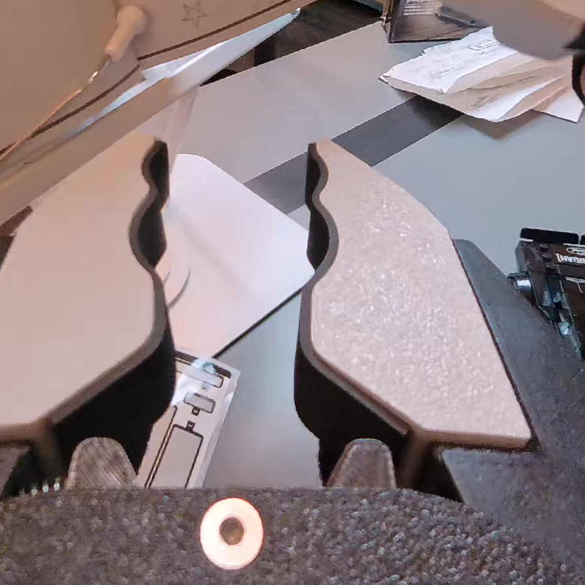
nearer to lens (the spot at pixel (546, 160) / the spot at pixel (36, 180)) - The spot at pixel (36, 180)
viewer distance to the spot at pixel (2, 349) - 7.0 cm
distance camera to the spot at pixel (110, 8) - 15.4 cm
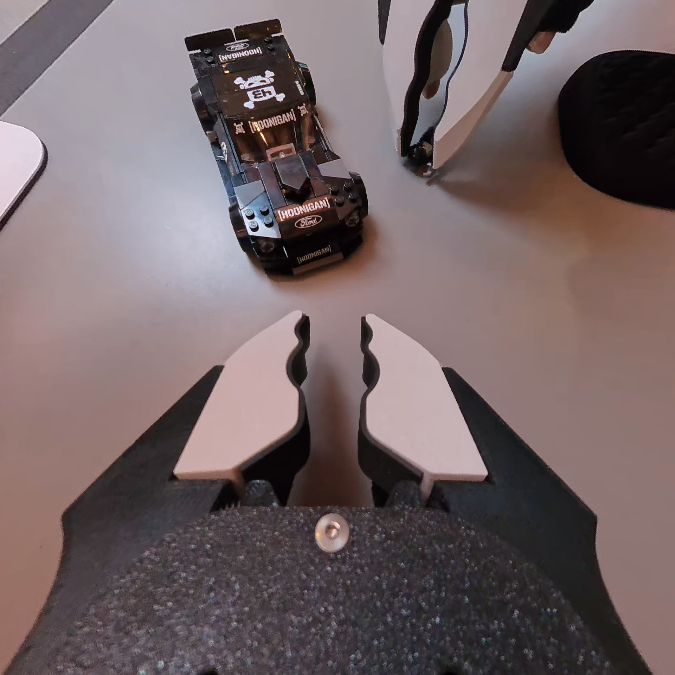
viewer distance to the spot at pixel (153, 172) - 19.3 cm
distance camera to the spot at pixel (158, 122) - 20.5 cm
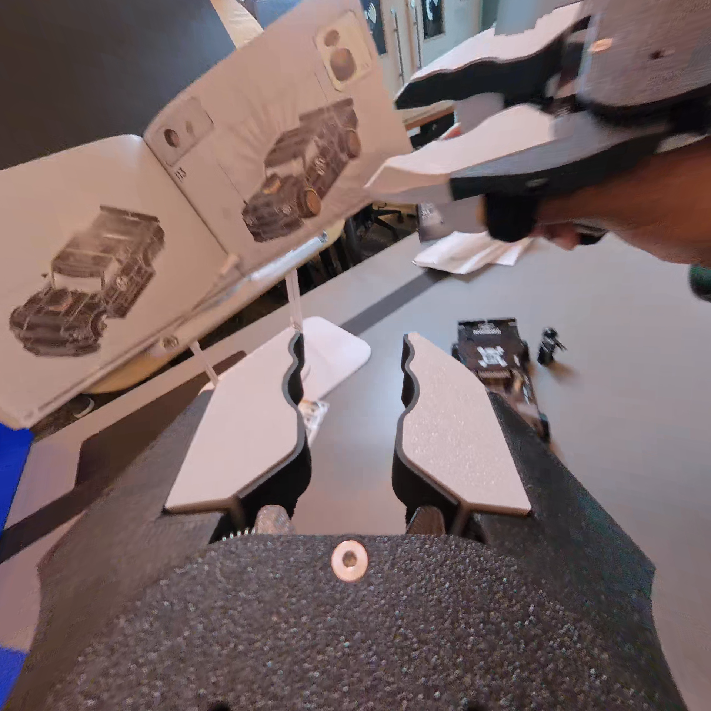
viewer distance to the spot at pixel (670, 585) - 18.4 cm
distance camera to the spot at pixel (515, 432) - 7.9 cm
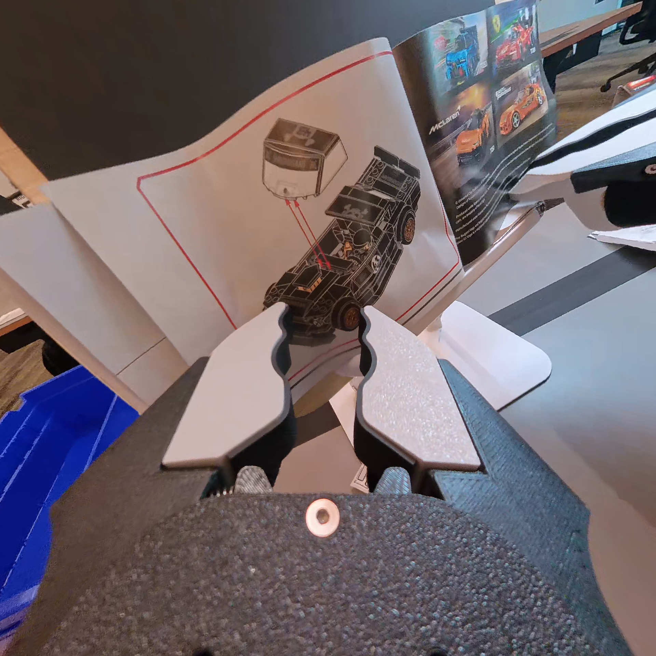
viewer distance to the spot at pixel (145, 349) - 11.2 cm
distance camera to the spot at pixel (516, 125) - 20.2 cm
